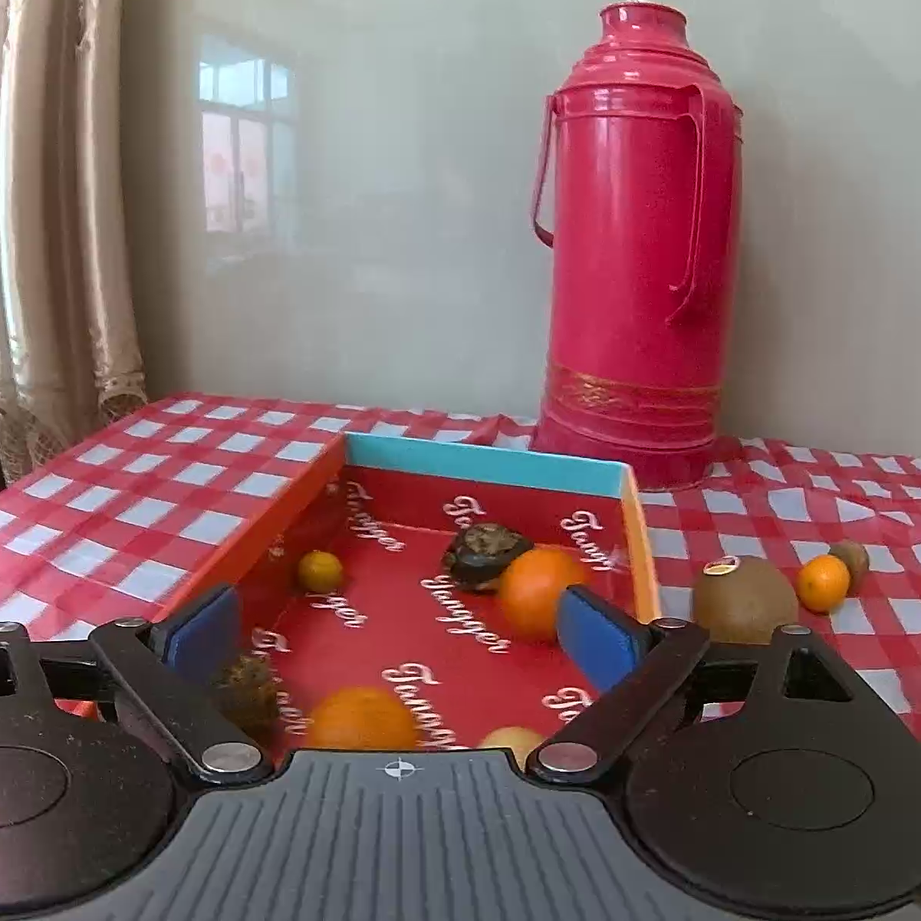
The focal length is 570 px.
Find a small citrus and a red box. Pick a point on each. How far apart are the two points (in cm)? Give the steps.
Small citrus: at (320, 570), depth: about 27.8 cm
Red box: at (481, 465), depth: about 32.1 cm
Difference across the image: about 9.9 cm
Depth difference = 32.1 - 27.8 = 4.3 cm
Straight-line distance = sqrt(difference across the image^2 + depth difference^2) = sqrt(9.9^2 + 4.3^2) = 10.8 cm
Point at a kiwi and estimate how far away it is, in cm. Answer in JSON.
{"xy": [744, 600], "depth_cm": 21.8}
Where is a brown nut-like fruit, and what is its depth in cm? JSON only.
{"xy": [851, 559], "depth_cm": 24.8}
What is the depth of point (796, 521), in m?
0.336
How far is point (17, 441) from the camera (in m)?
0.556
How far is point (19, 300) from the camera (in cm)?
49.4
